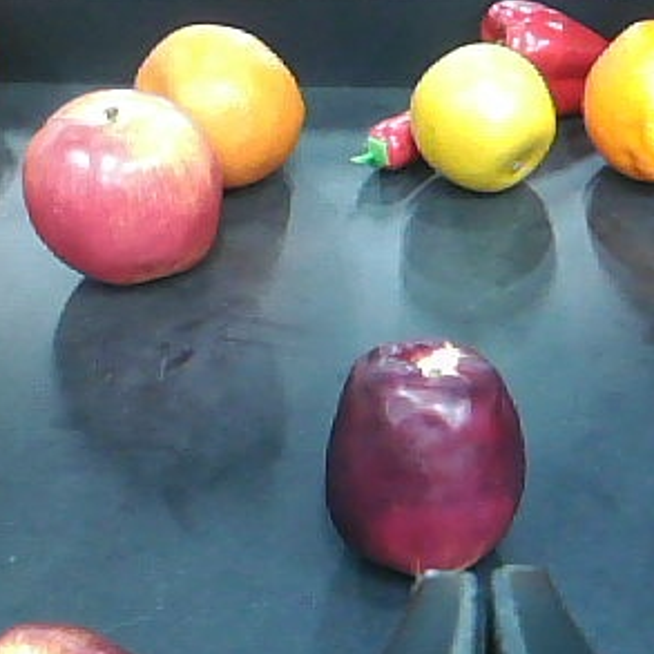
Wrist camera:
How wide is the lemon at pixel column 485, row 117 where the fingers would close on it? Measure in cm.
8.4
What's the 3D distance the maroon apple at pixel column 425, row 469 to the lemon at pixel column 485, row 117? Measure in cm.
30.5
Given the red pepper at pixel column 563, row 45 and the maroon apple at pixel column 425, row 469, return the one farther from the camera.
red pepper
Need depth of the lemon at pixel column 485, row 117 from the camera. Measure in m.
0.623
